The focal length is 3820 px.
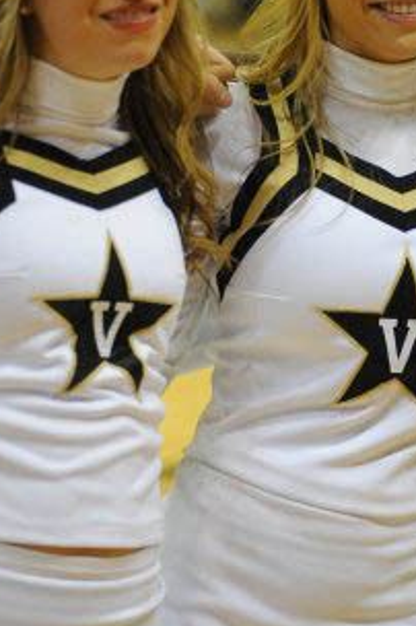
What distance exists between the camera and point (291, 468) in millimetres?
4704

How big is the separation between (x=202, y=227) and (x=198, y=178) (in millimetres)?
106

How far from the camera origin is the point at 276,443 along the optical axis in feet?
15.6

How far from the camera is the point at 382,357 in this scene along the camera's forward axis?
4.73m

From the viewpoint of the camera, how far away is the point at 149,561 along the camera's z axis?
4.43 meters

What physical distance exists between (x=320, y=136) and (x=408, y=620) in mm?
625

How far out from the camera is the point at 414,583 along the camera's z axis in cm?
481

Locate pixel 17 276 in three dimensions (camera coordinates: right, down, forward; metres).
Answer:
(-0.21, -0.04, 4.26)

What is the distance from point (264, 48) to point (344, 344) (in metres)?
0.50

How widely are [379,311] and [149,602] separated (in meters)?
0.53

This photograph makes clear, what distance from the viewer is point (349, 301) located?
4.69 meters

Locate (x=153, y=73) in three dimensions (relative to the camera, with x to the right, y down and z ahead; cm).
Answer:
(-7, -29, 468)

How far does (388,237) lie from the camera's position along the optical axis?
186 inches

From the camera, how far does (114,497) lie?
433 cm

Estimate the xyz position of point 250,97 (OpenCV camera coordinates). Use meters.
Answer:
(0.05, -0.28, 4.94)

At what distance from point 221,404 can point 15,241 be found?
2.15 ft

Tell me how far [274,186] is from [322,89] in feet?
0.69

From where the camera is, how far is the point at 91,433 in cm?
432
